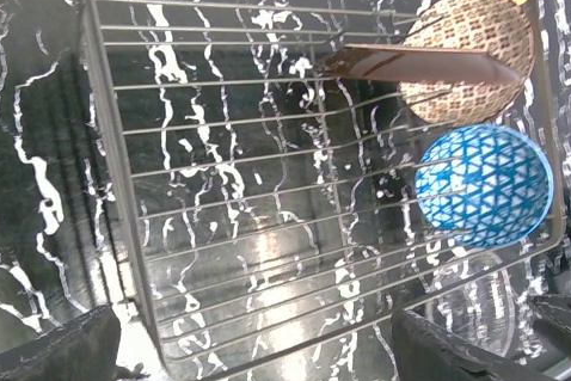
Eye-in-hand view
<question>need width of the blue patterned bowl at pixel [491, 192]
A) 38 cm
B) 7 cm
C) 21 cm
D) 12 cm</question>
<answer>D) 12 cm</answer>
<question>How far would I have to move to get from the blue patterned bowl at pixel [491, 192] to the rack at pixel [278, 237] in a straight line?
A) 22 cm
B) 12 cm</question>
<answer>A) 22 cm</answer>
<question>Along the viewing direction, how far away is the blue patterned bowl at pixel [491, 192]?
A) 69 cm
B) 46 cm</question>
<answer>B) 46 cm</answer>
